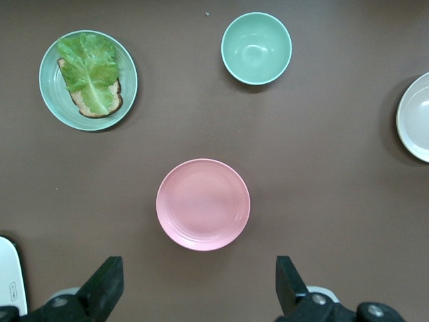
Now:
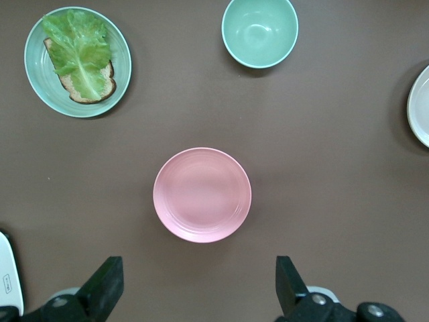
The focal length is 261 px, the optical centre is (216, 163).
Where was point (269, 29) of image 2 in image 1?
[265, 49]
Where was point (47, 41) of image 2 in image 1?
[60, 61]
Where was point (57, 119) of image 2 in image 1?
[67, 132]
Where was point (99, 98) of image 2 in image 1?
[107, 113]
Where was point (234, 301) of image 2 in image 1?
[234, 310]
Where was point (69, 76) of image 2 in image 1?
[79, 93]
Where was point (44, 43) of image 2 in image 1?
[57, 62]
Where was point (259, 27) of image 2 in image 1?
[256, 48]
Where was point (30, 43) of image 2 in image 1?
[45, 62]
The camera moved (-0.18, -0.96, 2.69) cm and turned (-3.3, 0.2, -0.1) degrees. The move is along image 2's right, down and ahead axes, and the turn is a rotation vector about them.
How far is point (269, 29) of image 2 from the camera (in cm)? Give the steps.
Match in image 1: (265, 49)
Lens distortion: small
With the camera's turn undone = (265, 49) rotated by (3.3, -0.2, 0.1) degrees = (266, 31)
Disparity in x = 266 - 269 = -3 px, too small to triangulate
Estimated depth ≈ 48.9 cm
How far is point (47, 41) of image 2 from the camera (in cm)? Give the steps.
Match in image 1: (60, 61)
Lens distortion: small
With the camera's turn undone = (60, 61) rotated by (3.3, -0.2, 0.1) degrees = (55, 43)
Disparity in x = 55 - 47 = 8 px, too small to triangulate
Estimated depth ≈ 47.9 cm
